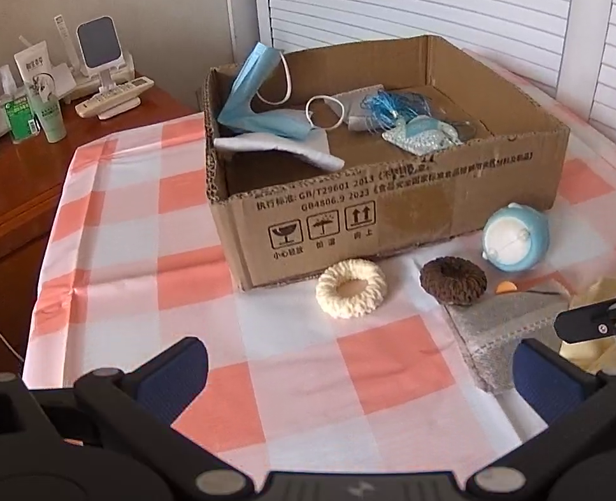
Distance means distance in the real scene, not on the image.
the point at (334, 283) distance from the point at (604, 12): 42 centimetres.
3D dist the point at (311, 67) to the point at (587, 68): 31 centimetres.
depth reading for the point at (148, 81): 71 centimetres.
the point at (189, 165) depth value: 44 centimetres.
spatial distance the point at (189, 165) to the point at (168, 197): 5 centimetres.
